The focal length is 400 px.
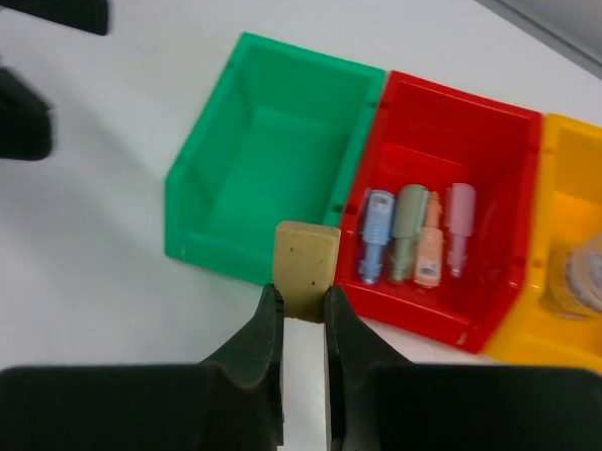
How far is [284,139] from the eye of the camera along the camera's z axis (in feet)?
1.208

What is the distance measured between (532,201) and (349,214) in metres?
0.125

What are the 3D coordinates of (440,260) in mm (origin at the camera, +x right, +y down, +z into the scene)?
(112, 28, 315)

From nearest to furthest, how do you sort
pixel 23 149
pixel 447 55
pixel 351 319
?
pixel 23 149
pixel 351 319
pixel 447 55

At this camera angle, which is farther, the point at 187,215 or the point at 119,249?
the point at 119,249

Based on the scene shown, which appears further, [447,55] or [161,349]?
[447,55]

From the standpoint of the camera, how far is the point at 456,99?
292mm

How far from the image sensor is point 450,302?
303mm

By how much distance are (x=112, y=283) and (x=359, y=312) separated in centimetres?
19.7

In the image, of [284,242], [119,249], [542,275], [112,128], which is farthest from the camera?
[112,128]

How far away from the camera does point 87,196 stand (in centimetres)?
34.9

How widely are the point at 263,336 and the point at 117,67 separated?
15.73 inches

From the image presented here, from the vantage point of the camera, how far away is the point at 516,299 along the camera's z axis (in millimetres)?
240

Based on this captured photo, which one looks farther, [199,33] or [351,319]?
[199,33]

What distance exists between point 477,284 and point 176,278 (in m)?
0.231

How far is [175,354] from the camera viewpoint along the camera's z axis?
0.983 feet

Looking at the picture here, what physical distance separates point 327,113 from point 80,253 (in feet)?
0.790

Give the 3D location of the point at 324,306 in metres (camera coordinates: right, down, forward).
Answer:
(0.008, 0.027, 0.130)

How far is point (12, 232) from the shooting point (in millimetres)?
336

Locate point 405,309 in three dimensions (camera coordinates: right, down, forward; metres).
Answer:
(0.071, 0.058, 0.268)

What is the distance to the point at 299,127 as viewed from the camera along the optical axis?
1.221 feet

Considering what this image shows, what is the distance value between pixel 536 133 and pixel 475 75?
0.147 metres

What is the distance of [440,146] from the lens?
34.3cm
